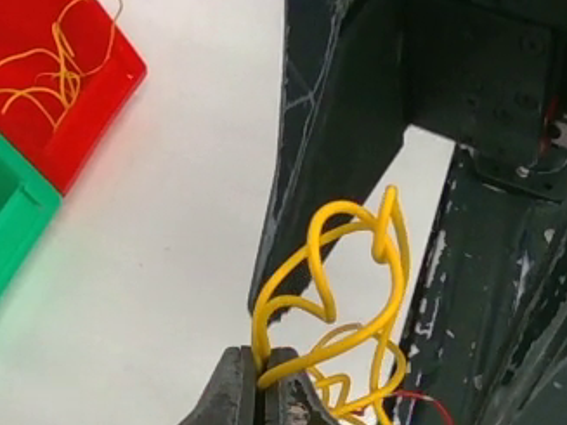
Say how far the spot at (167,299) is from the spot at (169,130). Use centimeters.
=> It comes to 13.2 cm.
distance from camera to the spot at (118,219)? Use centimeters.
=> The camera is 49.5 cm from the spot at (118,219).
Do you think the spot at (2,394) or the spot at (498,98) is closer to the camera?
=> The spot at (498,98) is nearer.
